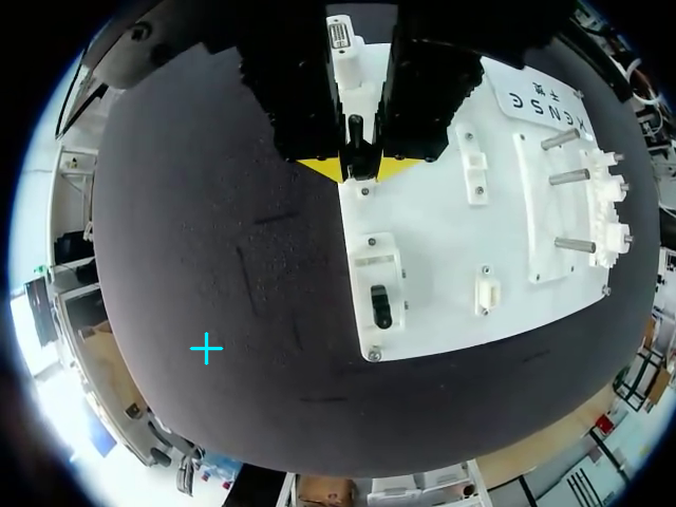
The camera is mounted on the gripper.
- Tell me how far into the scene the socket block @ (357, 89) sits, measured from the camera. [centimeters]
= 12.3
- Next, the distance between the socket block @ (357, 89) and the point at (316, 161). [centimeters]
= 8.9
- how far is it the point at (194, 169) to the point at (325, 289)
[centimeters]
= 16.0
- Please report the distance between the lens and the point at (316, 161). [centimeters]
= 8.6
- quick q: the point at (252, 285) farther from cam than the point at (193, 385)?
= no
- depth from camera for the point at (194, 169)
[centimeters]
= 15.2
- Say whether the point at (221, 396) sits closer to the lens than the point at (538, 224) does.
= no
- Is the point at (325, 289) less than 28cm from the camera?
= yes
